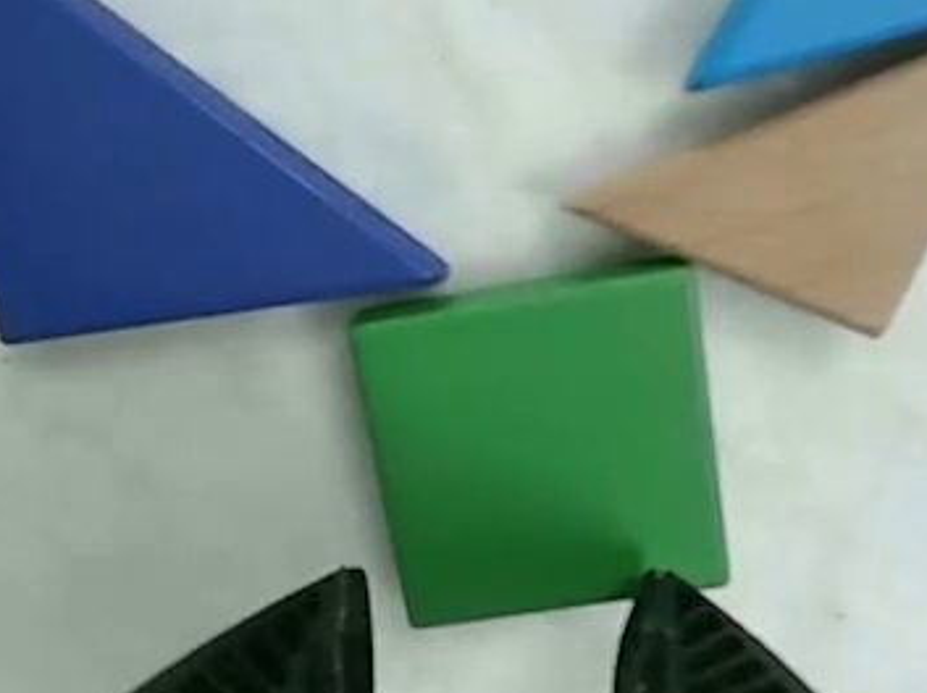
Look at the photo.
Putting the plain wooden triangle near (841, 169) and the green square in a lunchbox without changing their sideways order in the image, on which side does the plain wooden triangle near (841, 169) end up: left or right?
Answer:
right
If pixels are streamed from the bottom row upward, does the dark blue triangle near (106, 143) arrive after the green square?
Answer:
yes
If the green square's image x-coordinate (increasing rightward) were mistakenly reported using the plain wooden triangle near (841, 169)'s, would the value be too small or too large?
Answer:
too large
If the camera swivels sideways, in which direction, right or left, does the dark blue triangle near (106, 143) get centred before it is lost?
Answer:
left
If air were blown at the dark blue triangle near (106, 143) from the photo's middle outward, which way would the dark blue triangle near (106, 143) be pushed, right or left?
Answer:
left
